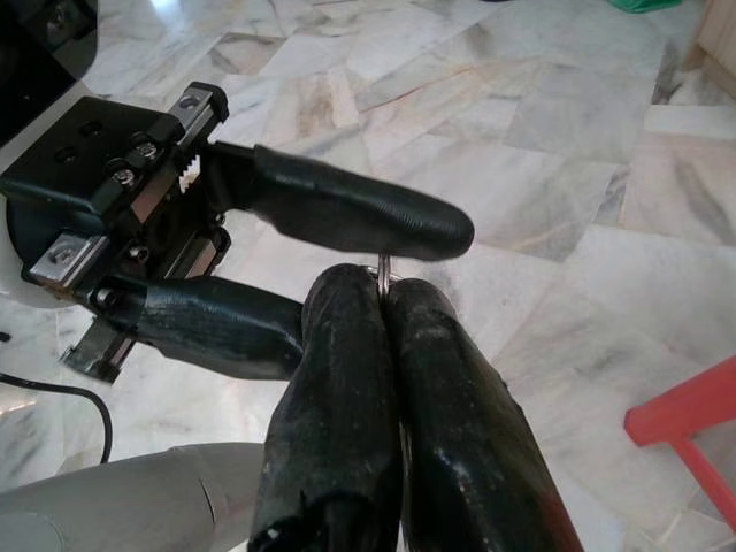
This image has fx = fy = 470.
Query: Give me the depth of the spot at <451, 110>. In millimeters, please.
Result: about 1295 mm
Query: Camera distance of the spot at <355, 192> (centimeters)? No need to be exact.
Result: about 14 cm
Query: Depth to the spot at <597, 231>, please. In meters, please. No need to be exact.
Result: about 1.00 m
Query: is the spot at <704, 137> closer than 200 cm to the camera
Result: yes
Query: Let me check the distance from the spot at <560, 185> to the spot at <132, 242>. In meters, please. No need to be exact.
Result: about 1.09 m
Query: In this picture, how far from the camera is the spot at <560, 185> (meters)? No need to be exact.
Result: about 1.08 m
